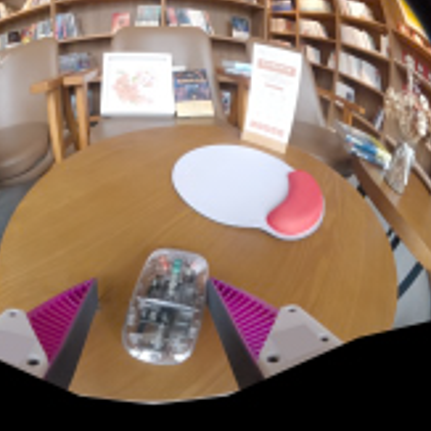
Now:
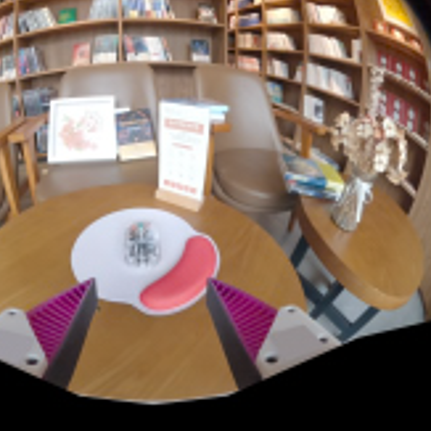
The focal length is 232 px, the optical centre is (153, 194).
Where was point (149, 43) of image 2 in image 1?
[191, 16]
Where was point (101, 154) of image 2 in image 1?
[158, 109]
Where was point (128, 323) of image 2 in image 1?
[262, 248]
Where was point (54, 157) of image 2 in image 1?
[107, 108]
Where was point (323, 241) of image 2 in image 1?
[384, 195]
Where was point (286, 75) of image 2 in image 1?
[319, 61]
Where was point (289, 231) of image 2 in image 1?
hidden
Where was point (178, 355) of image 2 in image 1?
[318, 279]
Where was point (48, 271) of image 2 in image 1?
[147, 196]
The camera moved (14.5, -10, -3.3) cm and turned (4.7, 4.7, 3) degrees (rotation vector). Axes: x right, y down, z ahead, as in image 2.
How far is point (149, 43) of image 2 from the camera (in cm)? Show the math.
In image 1: (191, 16)
Lens distortion: too large to triangulate
Depth by eye ≈ 158.9 cm
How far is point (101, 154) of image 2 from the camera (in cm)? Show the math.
In image 1: (158, 109)
Lens distortion: too large to triangulate
Depth by eye ≈ 95.3 cm
